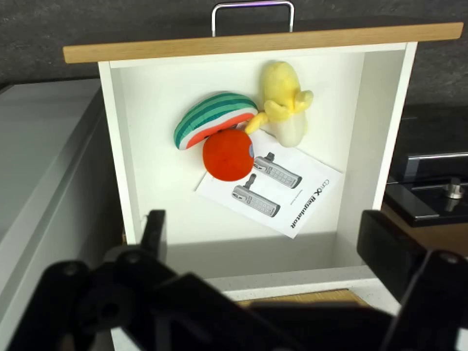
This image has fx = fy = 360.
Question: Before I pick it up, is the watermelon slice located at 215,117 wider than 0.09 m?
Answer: no

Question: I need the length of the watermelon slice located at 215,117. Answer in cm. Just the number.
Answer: 12.5

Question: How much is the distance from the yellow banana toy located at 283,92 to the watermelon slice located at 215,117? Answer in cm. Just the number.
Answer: 10.2

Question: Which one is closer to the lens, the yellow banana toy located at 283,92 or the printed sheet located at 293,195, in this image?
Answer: yellow banana toy

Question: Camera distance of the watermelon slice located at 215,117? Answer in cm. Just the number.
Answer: 51.2

